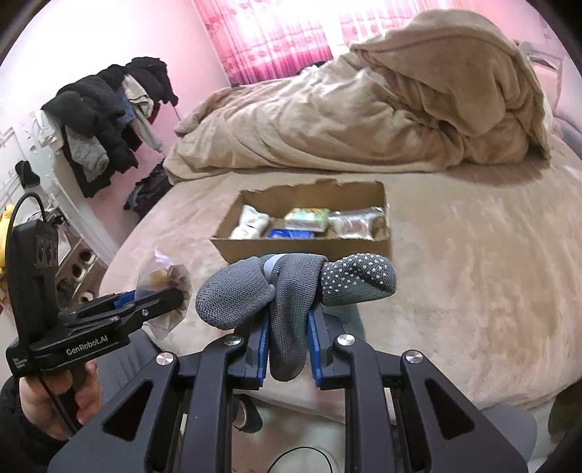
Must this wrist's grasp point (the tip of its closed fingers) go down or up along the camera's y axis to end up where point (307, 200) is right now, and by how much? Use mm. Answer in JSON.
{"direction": "up", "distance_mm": 101}

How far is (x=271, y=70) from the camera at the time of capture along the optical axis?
2.193 metres

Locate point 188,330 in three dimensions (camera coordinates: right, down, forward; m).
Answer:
(-0.159, 0.147, 0.312)

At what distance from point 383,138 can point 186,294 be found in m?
0.446

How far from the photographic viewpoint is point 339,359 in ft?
0.230

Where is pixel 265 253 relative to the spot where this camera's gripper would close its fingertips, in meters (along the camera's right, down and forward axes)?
(-0.032, -0.016, 0.180)

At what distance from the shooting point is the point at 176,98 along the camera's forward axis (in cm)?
138.5

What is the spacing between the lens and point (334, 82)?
1.696 ft

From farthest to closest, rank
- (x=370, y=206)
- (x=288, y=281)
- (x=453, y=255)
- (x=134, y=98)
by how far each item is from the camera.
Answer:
1. (x=134, y=98)
2. (x=370, y=206)
3. (x=453, y=255)
4. (x=288, y=281)

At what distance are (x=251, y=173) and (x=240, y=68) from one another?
2.621 meters

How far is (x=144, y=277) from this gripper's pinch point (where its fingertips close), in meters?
0.140

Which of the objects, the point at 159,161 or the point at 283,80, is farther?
the point at 159,161

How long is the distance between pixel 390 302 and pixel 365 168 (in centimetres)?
31.3

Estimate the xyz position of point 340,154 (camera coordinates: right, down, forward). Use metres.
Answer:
(0.116, -0.185, 0.461)

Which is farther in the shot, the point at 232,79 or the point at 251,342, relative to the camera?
the point at 232,79

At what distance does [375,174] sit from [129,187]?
73.32 inches

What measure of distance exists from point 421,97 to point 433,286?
0.383m

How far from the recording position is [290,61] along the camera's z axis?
2055 millimetres

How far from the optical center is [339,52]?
73.27 inches

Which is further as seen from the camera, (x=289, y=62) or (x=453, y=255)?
(x=289, y=62)

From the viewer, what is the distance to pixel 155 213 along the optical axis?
648mm

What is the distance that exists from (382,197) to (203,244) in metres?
0.350

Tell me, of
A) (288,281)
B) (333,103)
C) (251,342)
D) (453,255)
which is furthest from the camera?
(333,103)

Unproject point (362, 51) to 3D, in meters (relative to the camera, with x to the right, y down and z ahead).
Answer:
(0.192, -0.480, 0.403)

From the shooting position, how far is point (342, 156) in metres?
0.462

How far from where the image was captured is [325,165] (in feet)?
1.602

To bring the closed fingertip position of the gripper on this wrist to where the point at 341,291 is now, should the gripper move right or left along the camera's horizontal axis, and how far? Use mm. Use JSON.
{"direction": "right", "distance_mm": 25}
